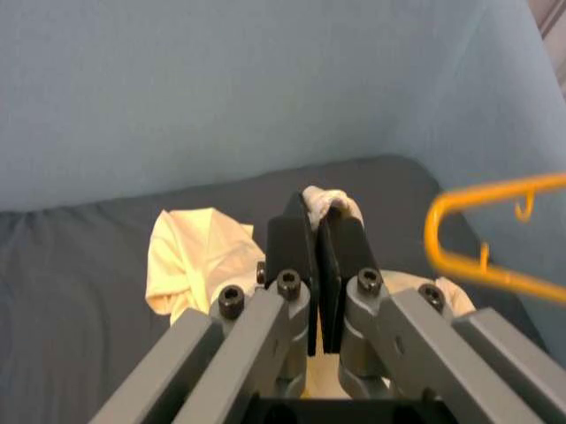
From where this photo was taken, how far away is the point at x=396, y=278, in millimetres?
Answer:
The point at x=396, y=278 sits 520 mm from the camera.
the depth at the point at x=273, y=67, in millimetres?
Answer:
Along the camera's viewing axis, the point at x=273, y=67 is 564 mm out.
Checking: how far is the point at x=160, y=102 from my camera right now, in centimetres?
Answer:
Along the camera's viewing axis, the point at x=160, y=102 is 53.4 cm out.
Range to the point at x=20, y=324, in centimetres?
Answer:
The point at x=20, y=324 appears at a camera distance of 44.0 cm.
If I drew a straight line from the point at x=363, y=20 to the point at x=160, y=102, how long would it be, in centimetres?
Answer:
The actual distance between the point at x=363, y=20 and the point at x=160, y=102 is close to 40.9 cm.
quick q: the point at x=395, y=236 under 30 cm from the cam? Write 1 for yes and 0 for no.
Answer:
0
